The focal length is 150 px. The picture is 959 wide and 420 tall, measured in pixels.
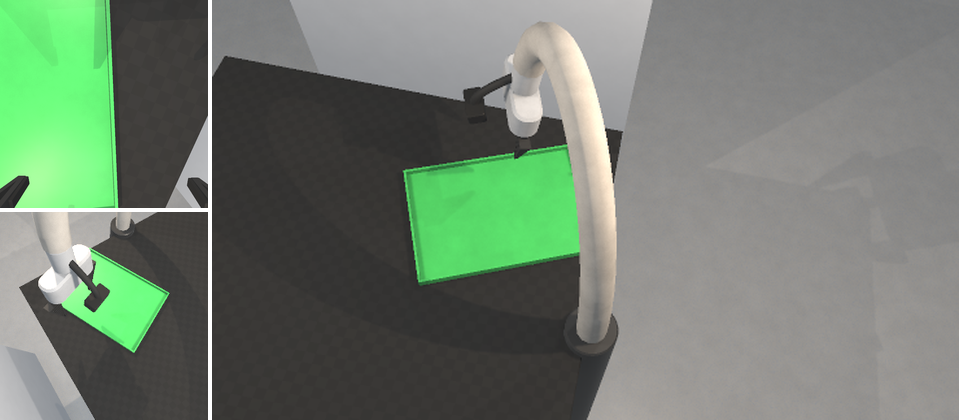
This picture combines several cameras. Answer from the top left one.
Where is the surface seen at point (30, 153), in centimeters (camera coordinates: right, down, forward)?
(-8.9, 6.0, 18.9)

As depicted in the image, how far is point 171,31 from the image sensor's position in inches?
7.24

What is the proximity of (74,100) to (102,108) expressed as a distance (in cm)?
3.5

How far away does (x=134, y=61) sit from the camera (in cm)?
18.5

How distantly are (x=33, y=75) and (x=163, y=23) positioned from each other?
164 millimetres

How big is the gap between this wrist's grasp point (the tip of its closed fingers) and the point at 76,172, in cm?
11.9

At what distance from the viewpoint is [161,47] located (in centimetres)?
18.6

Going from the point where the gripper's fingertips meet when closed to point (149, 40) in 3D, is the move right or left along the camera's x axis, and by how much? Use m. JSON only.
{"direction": "right", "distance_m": 0.052}

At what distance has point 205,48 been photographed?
19.0cm

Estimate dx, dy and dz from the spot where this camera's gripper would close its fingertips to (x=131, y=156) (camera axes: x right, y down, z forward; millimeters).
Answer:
(35, 24, 111)

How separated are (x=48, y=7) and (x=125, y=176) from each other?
0.223 m

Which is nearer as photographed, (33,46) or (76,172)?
(33,46)

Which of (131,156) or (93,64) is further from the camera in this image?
(131,156)

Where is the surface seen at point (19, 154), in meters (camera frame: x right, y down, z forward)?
(-0.103, 0.062, 0.188)

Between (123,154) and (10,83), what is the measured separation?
6.36 inches

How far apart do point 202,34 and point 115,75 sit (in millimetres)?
117

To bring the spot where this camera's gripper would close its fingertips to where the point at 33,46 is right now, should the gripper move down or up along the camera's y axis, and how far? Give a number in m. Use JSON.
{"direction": "up", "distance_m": 0.109}

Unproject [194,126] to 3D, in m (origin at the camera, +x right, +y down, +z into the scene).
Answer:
(0.118, 0.029, 0.202)

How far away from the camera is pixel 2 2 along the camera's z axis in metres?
0.164

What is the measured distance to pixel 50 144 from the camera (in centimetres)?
18.9

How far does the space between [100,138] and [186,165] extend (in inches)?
20.76

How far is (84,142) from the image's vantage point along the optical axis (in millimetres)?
192

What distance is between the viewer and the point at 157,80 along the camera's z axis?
19.1 centimetres

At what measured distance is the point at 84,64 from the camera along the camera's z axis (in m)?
0.179
